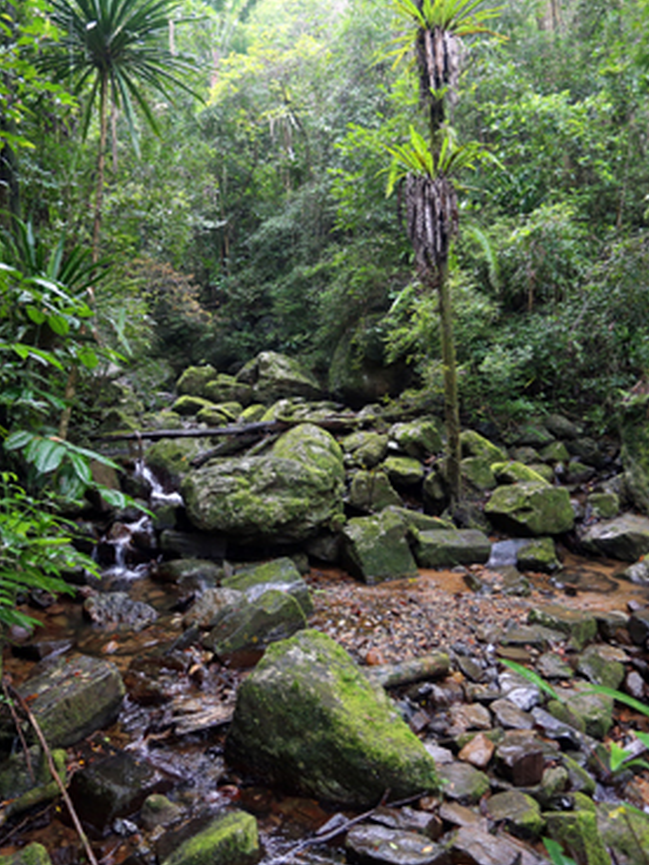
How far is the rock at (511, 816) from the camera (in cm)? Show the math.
Edges: (487, 798), (543, 830)
True size ≈ 26.2 cm
Apparent size = √((543 − 487)² + (830 − 798)²) = 64 px
Focal length ≈ 530 px
Distance = focal length × true size ÷ apparent size = 530 × 26.2 ÷ 64 = 217.0 cm
